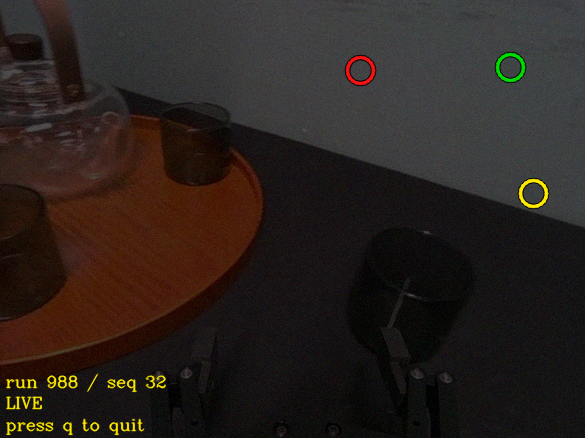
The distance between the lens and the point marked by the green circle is 37 cm.
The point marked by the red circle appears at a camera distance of 43 cm.
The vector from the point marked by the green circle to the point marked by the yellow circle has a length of 13 cm.
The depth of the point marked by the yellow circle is 41 cm.
